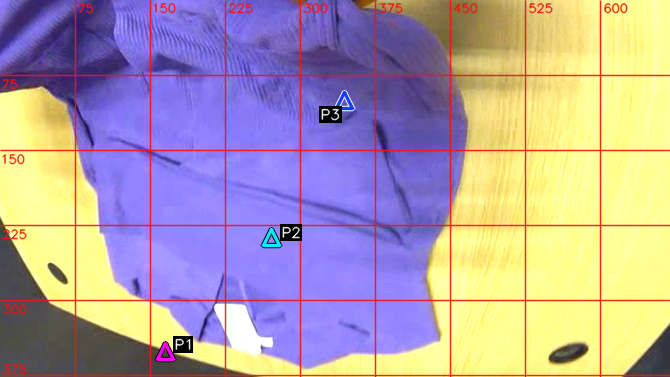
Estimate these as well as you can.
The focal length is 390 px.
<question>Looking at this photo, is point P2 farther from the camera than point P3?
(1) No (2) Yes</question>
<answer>2</answer>
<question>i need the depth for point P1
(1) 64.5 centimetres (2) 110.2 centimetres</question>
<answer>1</answer>
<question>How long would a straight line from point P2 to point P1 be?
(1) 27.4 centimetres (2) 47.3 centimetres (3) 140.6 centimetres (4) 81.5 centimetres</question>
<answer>2</answer>
